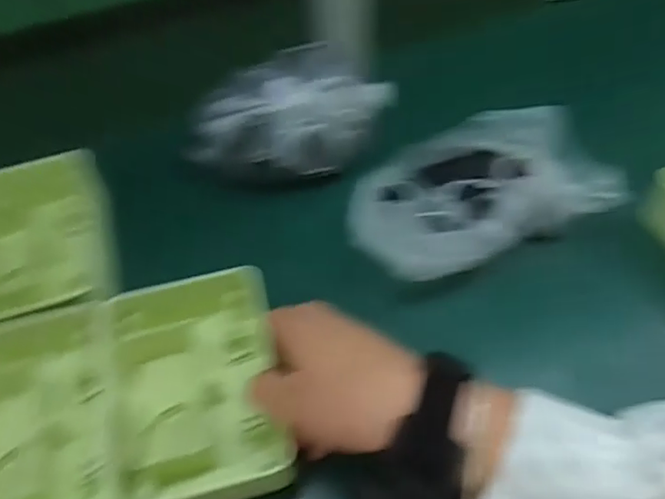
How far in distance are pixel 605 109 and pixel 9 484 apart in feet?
2.206

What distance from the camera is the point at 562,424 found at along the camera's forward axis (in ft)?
0.881

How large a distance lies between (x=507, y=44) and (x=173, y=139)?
419 mm

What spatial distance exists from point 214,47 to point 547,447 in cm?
55.7

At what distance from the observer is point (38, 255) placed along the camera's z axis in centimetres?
46.7

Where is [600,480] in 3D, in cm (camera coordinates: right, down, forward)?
(11.4, 9.8, 24.5)

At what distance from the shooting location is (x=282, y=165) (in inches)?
18.70

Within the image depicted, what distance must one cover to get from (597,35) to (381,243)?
17.81 inches

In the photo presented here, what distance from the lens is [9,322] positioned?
1.313ft

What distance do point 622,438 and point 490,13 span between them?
594mm

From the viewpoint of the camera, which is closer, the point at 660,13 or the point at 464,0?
the point at 660,13

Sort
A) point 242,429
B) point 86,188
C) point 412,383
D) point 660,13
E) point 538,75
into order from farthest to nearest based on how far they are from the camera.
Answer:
point 538,75, point 660,13, point 86,188, point 242,429, point 412,383

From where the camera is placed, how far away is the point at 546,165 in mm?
464

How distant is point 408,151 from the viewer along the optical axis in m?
0.494

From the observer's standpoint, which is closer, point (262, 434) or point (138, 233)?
point (262, 434)

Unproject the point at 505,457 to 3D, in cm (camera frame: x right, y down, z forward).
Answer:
(7.8, 9.3, 25.9)

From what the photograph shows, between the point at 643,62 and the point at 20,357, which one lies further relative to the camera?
the point at 643,62

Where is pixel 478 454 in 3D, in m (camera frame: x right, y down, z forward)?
(0.066, 0.094, 0.264)

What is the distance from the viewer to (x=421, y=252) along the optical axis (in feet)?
1.308

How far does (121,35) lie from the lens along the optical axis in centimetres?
56.5

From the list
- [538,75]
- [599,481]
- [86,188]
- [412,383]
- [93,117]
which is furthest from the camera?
[538,75]

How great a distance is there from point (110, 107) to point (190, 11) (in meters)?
0.149

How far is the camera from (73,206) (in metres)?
0.465
